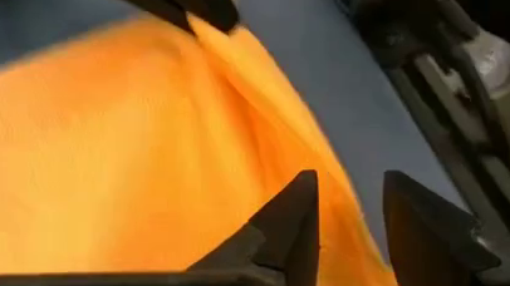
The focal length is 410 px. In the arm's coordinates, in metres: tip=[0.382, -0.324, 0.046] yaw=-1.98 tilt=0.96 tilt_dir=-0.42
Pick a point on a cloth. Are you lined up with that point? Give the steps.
Cloth: at (98, 159)
Where the gripper would land if lowered vertically: (342, 228)
Error right in the picture: about -0.092 m
Error up in the picture: about 0.029 m
Picture right, in the arm's axes = (cos(yaw), sin(yaw)) = (cos(-1.98), sin(-1.98)) = (-0.398, -0.917)
Picture up, in the arm's axes = (-sin(yaw), cos(yaw)) = (0.917, -0.398)
Move = error right * picture right + error up * picture up = -0.092 * (-0.398, -0.917) + 0.029 * (0.917, -0.398) = (0.063, 0.073) m
Target = tip + move = (0.382, -0.324) + (0.063, 0.073) = (0.445, -0.251) m
Distance to move = sqrt(0.063^2 + 0.073^2) = 0.096 m
Lined up (within 0.02 m)? 0.096 >= 0.02, so no
